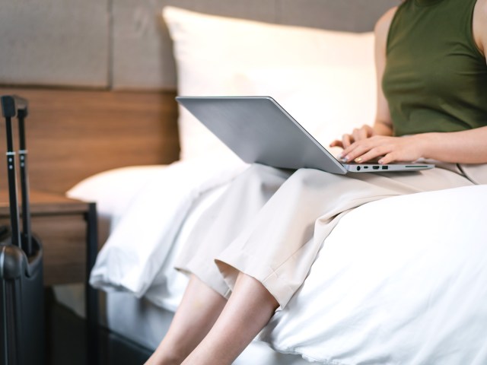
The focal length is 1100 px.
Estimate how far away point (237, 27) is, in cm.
305.4
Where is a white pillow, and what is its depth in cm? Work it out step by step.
Pixel: (243, 54)
Endpoints: (178, 75), (370, 33)
Span in pixels = sqrt((370 - 178)**2 + (75 - 33)**2) = 197 px
True span ~ 54.0 cm
Distance = focal length * true span / span in pixels = 1100 * 54.0 / 197 = 301.5 cm
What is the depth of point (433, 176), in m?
2.050
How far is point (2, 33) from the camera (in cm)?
278.4
